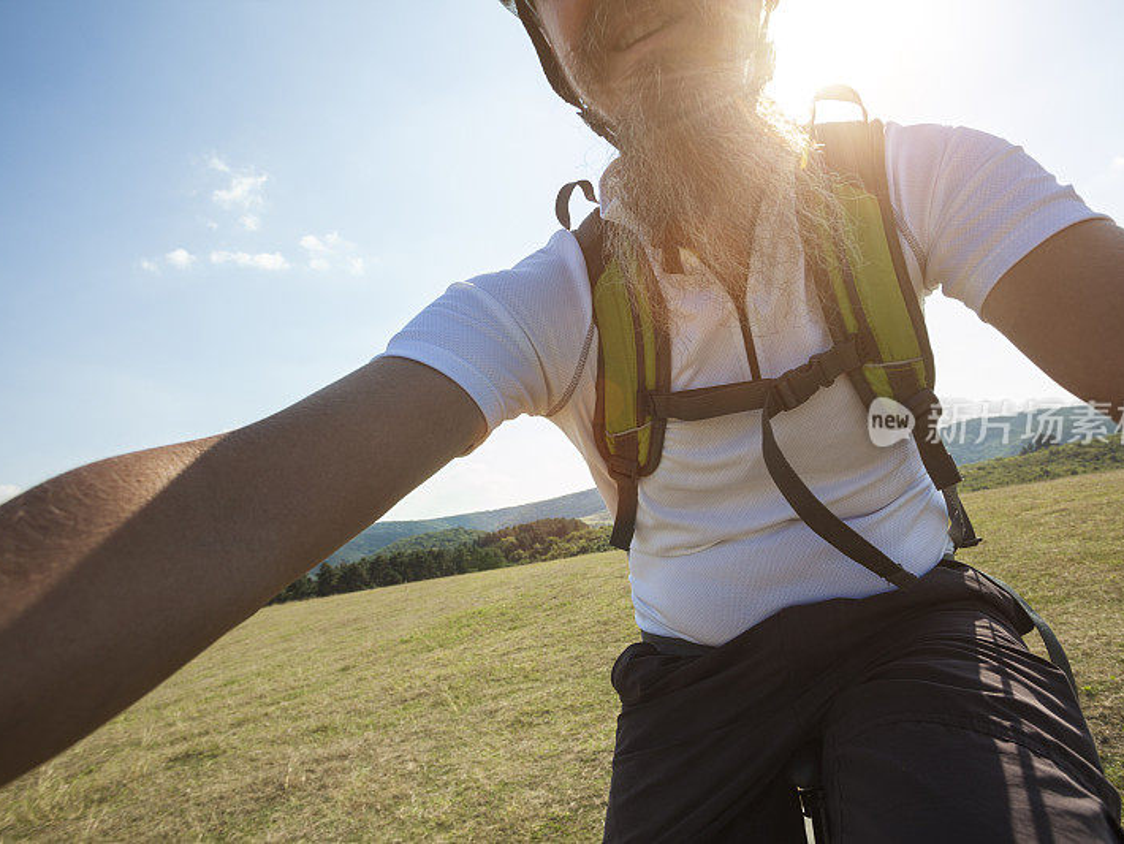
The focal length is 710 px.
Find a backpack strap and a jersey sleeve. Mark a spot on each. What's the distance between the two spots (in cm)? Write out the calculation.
Backpack strap: at (884, 300), depth: about 65.3 cm
Jersey sleeve: at (972, 206), depth: about 61.3 cm
Gap across the image: about 9.5 cm
Depth gap = 65.3 - 61.3 = 4.0 cm
Distance = sqrt(gap across the image^2 + depth gap^2) = sqrt(9.5^2 + 4.0^2) = 10.3 cm
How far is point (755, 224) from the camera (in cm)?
73.2
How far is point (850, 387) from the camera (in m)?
0.666
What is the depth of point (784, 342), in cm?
68.2
